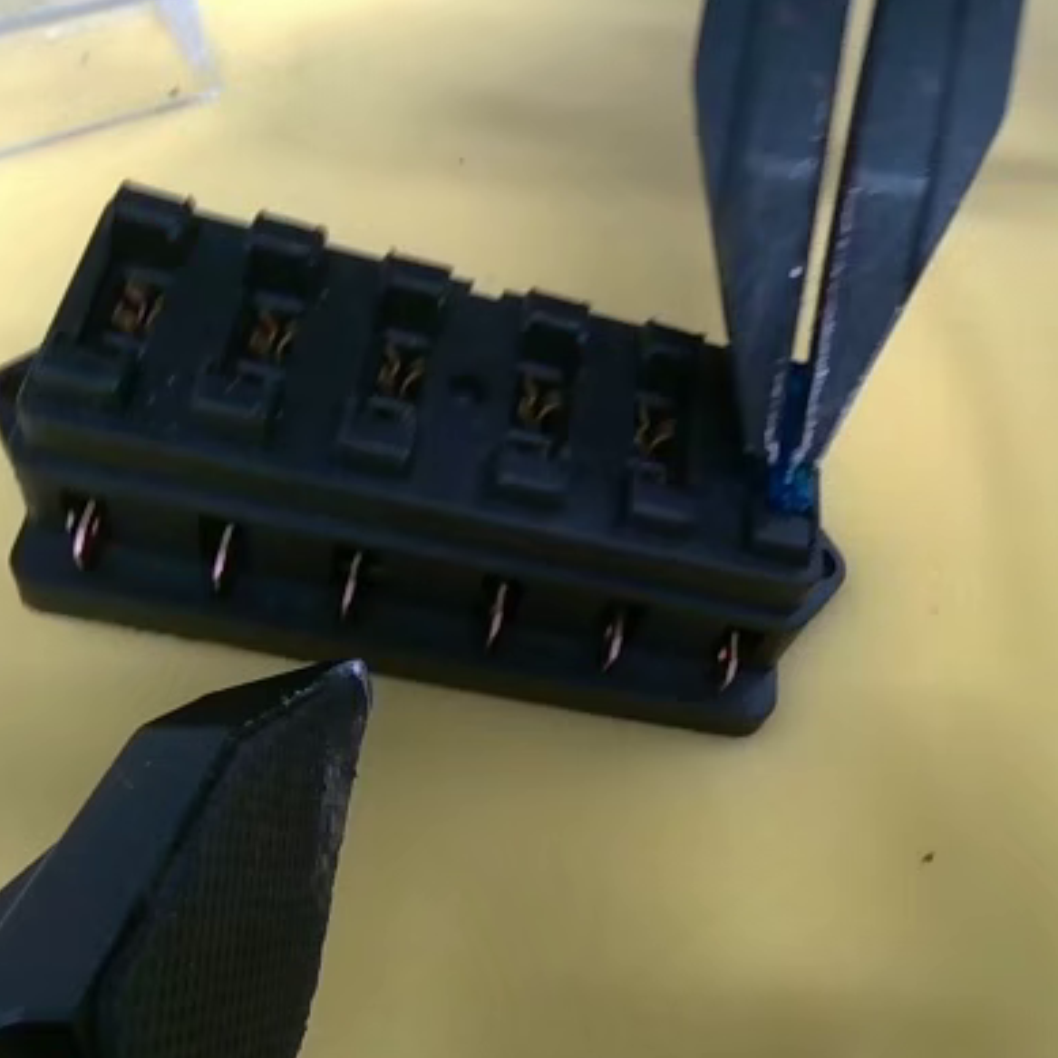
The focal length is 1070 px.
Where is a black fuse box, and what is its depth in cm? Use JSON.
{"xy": [286, 444], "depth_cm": 11.9}
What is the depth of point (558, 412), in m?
0.127
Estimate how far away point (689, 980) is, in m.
0.119
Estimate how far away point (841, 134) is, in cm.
11.2
